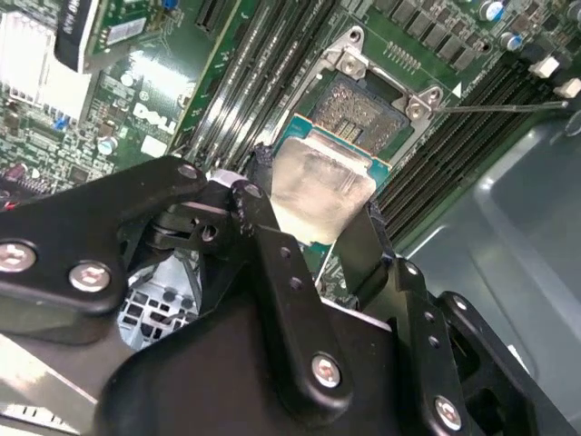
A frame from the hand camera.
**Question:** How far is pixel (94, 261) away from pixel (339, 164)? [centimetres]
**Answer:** Roughly 10 centimetres in a straight line.

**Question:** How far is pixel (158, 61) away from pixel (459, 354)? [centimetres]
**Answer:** Roughly 19 centimetres in a straight line.

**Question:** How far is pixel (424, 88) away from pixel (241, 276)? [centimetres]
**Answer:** Roughly 16 centimetres in a straight line.

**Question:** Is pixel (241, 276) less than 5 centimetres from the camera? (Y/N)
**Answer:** N

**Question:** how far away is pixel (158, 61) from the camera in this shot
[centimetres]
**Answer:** It's 19 centimetres away.

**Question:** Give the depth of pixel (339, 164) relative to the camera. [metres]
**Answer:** Depth: 0.14 metres.

